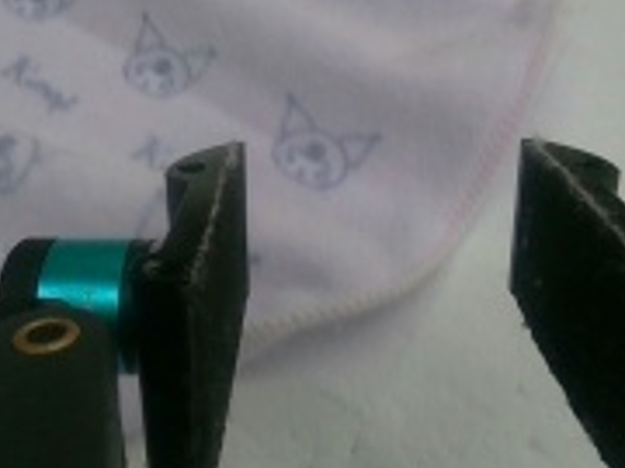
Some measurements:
**Question:** what's the real distance the spot at column 338, row 261 to the spot at column 546, row 386
**Answer:** 5.5 centimeters

**Question:** Camera distance of the spot at column 50, row 268?
**Answer:** 7.9 centimeters

**Question:** Compute the norm of the vector from the spot at column 404, row 168 to the spot at column 50, row 268.
**Answer:** 13.3 centimeters

**Question:** What's the depth of the spot at column 546, row 386 in this frame?
**Answer:** 17.2 centimeters

**Question:** Find the distance between the spot at column 67, row 202 and the camera.
**Answer:** 19.2 centimeters

**Question:** Next, the distance between the spot at column 67, row 202 and the spot at column 147, row 227.
**Answer:** 2.2 centimeters

